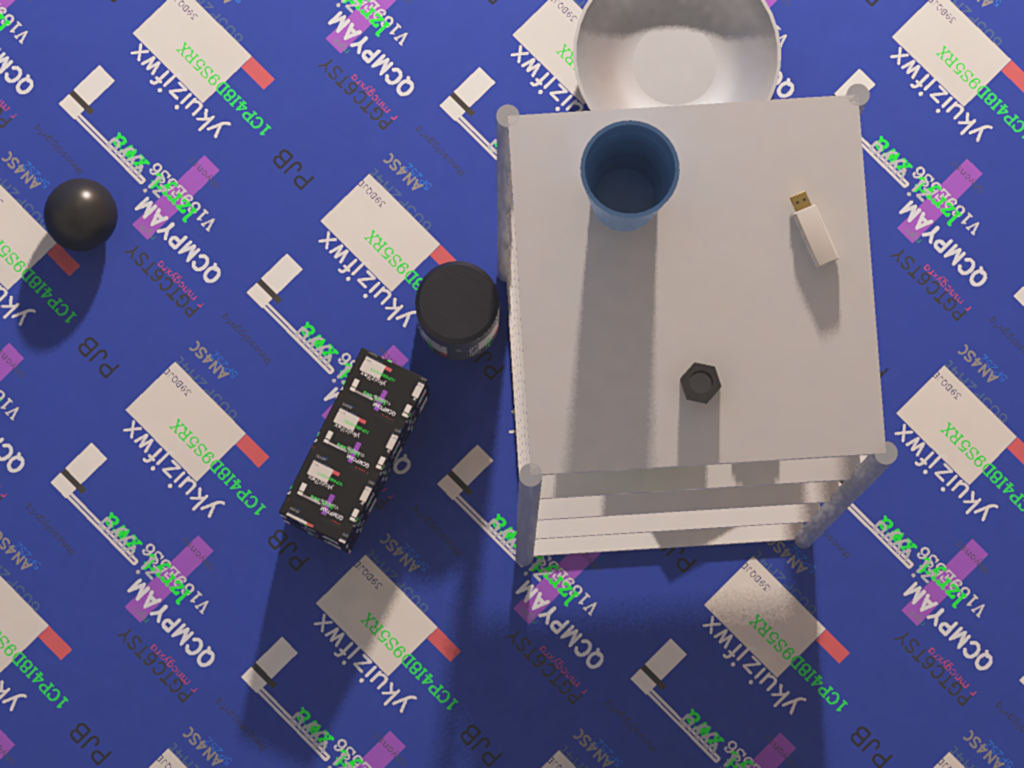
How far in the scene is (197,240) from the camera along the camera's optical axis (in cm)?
315.7

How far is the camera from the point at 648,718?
3.099 meters

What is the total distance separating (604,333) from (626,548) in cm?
67.3

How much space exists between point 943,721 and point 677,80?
2.070 feet

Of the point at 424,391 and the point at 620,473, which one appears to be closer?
the point at 620,473

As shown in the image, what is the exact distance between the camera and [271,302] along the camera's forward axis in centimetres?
314.9

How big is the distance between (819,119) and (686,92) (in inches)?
27.30

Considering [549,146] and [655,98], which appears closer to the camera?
[549,146]

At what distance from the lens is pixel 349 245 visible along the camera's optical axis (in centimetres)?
315.7

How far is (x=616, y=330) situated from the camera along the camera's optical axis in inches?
97.06

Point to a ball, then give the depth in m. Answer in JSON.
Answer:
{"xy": [80, 214], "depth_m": 3.093}

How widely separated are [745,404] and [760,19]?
780mm

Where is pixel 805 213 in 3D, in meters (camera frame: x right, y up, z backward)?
(0.209, 0.122, -2.468)

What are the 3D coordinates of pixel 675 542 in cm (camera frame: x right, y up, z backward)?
(14.7, -14.3, -311.2)

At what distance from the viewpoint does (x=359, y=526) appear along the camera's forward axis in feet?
10.107

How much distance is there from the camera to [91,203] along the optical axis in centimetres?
309.7

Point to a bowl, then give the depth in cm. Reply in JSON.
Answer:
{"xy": [675, 52], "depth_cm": 317.8}

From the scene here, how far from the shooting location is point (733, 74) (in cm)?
317.3
